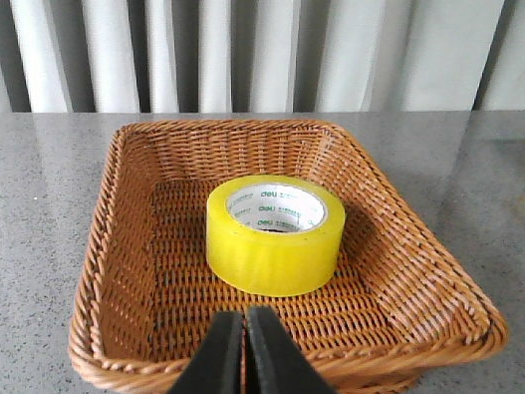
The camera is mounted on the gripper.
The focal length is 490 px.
estimated width of the tape seen at <267, 214> (m) = 0.103
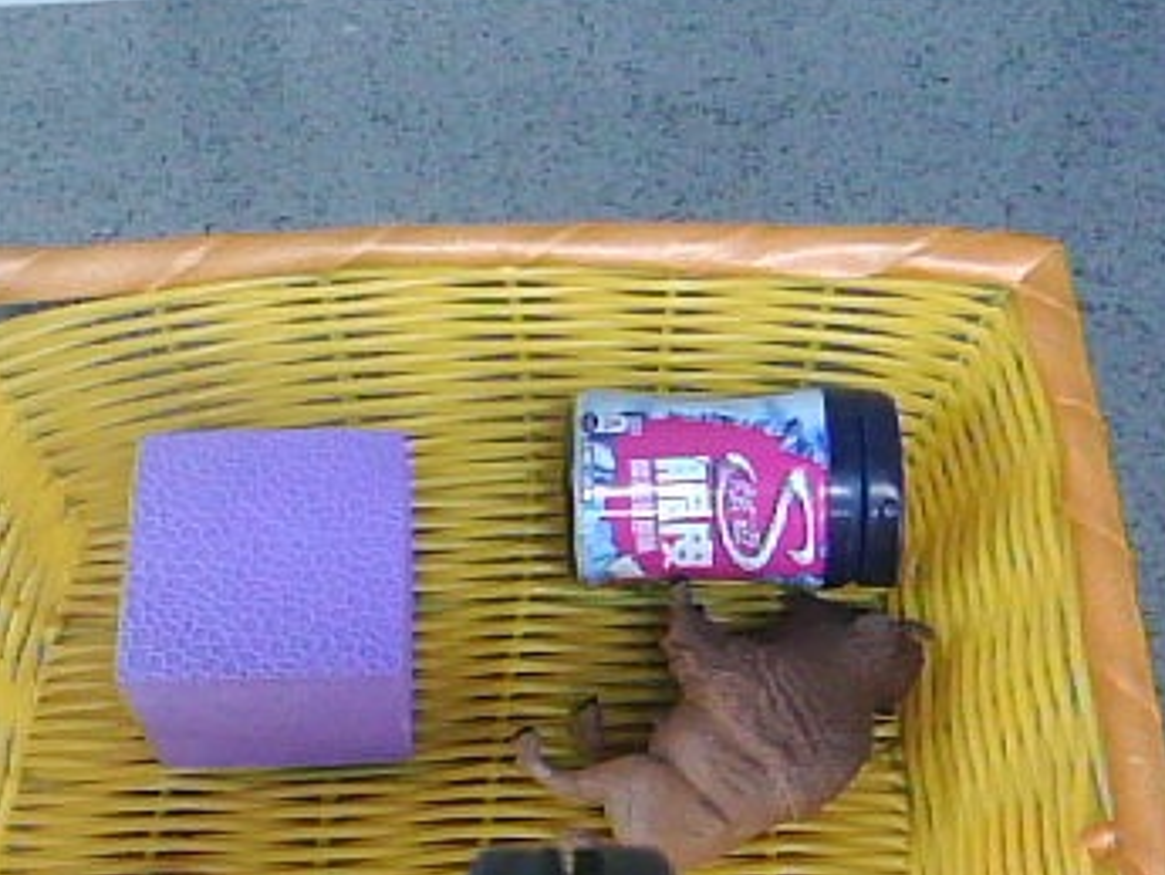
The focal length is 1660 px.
estimated width of the purple block seen at <265, 613> (m) = 0.061
